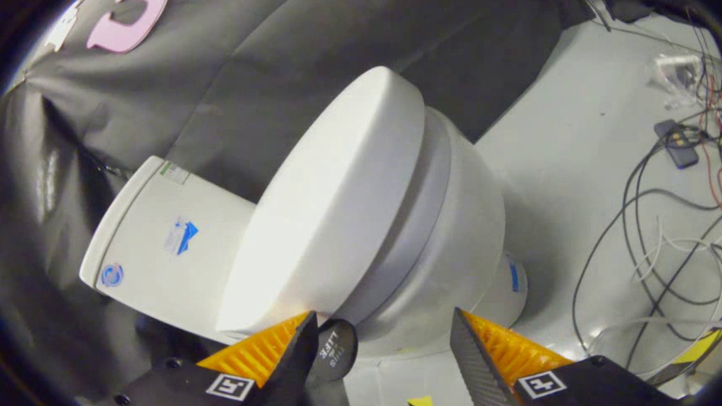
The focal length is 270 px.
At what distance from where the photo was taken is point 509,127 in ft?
1.960

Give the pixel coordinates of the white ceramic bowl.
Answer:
(451, 253)

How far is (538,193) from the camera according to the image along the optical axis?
17.12 inches

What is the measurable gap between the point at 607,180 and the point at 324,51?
60.1 centimetres

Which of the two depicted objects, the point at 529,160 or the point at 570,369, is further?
the point at 529,160

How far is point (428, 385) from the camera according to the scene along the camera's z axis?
36.5 centimetres

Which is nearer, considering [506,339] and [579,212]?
[506,339]

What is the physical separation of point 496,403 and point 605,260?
0.363 metres

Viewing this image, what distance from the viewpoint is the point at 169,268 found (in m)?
0.322

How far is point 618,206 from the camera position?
0.283 metres

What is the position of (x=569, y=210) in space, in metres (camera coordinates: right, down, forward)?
(0.344, 0.011, 0.362)

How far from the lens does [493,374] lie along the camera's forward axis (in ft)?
0.232

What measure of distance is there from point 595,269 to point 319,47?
66.4 centimetres

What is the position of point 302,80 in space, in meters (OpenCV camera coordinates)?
(-0.129, -0.295, 0.519)

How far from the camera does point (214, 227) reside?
1.322 ft

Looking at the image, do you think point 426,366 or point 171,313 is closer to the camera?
point 171,313

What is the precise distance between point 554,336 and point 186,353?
2.028ft

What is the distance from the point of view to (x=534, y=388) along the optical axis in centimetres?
5.3
